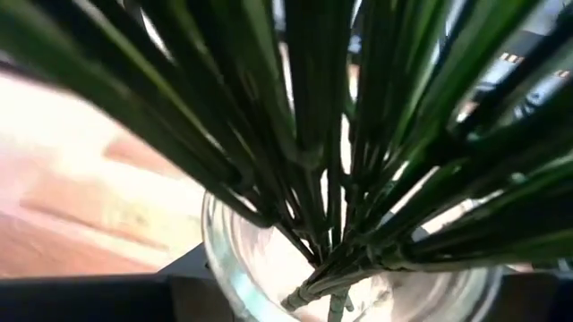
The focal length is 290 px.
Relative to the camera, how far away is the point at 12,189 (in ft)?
0.617

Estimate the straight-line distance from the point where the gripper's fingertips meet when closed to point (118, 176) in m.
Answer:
0.166

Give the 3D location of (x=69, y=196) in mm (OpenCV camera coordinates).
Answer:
(-149, 24, 192)

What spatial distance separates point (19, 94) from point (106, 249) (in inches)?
6.09

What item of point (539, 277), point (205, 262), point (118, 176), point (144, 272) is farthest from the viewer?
point (118, 176)

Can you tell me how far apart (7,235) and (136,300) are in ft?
0.680

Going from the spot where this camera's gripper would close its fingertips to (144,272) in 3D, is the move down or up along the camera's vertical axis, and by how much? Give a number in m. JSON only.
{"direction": "down", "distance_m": 0.052}

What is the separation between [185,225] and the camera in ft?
0.643

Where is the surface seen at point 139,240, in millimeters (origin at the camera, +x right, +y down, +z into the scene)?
(-98, 51, 185)

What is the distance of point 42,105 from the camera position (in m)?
0.225

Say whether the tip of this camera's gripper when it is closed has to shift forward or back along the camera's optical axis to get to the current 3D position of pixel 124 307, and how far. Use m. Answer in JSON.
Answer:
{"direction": "back", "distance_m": 0.073}

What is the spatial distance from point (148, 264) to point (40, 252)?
6.2cm

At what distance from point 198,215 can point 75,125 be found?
4.80 inches

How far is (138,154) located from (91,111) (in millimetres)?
58

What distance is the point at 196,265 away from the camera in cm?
6.1

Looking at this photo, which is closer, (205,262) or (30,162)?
(205,262)

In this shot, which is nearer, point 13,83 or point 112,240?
point 112,240

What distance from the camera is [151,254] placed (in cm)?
18.2

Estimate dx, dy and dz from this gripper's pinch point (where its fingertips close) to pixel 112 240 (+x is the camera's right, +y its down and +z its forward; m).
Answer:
(-0.125, 0.032, 0.073)

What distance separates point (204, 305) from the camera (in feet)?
0.154

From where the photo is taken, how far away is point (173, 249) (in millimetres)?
186

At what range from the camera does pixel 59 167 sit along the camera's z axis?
0.660ft

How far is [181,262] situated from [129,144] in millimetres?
191

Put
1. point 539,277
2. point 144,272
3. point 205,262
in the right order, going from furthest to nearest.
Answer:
point 144,272 > point 205,262 > point 539,277

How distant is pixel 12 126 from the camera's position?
0.211 meters

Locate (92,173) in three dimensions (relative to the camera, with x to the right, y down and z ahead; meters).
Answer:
(-0.141, 0.008, 0.204)
